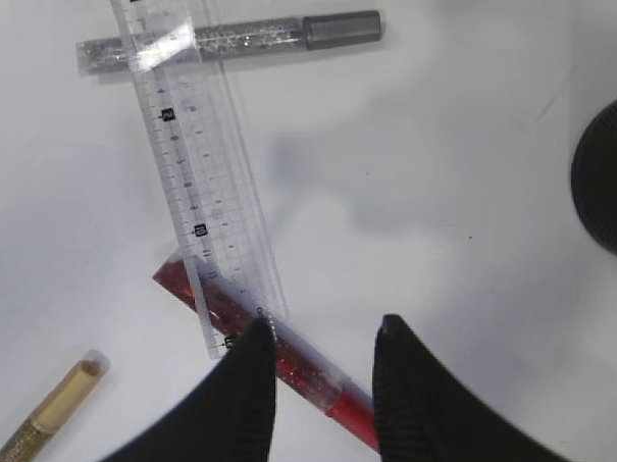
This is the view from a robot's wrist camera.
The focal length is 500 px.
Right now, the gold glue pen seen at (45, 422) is 17 cm from the gripper tips.
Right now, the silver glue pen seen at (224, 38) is 14 cm from the gripper tips.
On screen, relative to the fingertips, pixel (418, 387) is lower.
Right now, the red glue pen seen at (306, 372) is 11 cm from the gripper tips.
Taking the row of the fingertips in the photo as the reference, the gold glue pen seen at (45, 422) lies below it.
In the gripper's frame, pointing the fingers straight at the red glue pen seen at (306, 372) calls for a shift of 1 cm left and 8 cm down.
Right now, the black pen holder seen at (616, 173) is 16 cm from the gripper tips.
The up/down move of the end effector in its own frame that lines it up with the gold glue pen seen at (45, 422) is 10 cm down.
